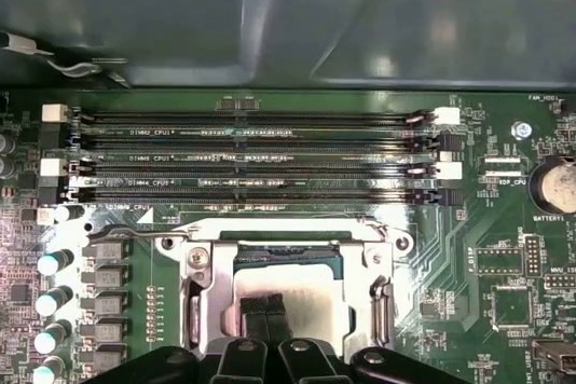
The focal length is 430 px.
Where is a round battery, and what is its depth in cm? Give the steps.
Location: (556, 186)
Edge pixels: (556, 155), (556, 213)
Size in the image = 213 - 155 = 58 px
Actual size: about 2.3 cm
Depth = focal length * actual size / size in the image = 430 * 2.3 / 58 = 17.1 cm
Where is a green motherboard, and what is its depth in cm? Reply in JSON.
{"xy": [498, 242], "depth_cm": 17.4}
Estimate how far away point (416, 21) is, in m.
0.110
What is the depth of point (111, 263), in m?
0.169
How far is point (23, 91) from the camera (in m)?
0.175
